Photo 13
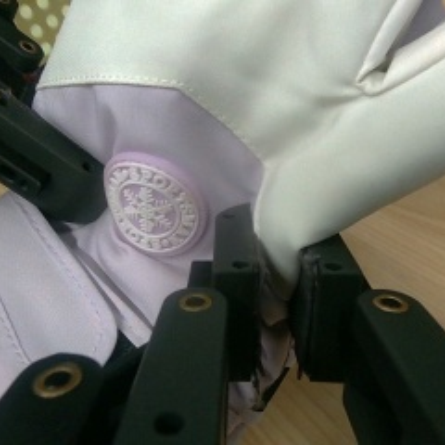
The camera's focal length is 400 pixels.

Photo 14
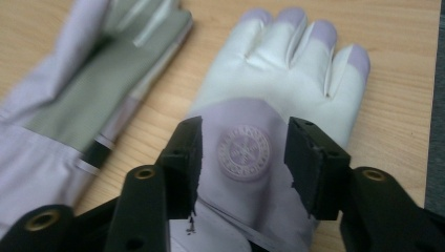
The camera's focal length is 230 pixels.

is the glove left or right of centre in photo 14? left
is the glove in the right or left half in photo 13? right
